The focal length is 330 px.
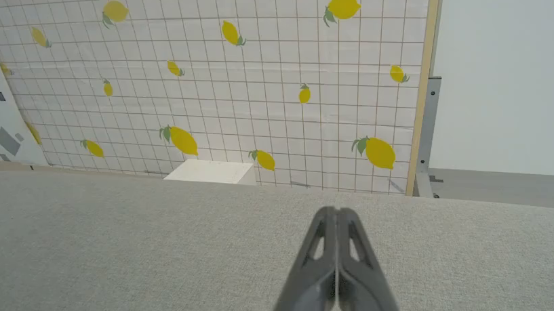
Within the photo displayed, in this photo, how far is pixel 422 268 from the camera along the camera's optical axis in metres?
0.282

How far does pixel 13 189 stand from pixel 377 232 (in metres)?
0.523

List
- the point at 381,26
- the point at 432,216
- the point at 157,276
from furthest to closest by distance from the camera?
the point at 381,26
the point at 432,216
the point at 157,276

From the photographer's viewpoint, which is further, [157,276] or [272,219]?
[272,219]

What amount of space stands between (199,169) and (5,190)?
0.542 meters

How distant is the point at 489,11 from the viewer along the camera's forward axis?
830 mm

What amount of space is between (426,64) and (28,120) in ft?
4.244

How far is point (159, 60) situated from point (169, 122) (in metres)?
0.180

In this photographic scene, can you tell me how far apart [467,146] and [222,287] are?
0.958m

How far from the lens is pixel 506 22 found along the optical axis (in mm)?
826

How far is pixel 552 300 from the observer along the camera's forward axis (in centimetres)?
23.3

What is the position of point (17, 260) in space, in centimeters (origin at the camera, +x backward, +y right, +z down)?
(-35.4, -25.7, 10.5)

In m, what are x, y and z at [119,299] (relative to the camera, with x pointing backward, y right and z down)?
(-0.287, -0.131, 0.120)

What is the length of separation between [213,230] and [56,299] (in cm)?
14.6

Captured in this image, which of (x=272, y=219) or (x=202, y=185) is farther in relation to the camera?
(x=202, y=185)

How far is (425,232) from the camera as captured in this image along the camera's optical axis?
13.12 inches

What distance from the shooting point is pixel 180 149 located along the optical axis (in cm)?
111.0

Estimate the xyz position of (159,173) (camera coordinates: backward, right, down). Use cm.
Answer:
(-116.6, -38.2, 6.2)

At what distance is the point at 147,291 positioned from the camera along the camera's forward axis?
29.2 centimetres

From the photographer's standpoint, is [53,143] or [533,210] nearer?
[533,210]

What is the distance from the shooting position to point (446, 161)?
3.362 ft

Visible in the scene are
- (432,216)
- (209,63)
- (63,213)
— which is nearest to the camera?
(432,216)

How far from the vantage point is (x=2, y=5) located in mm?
1073
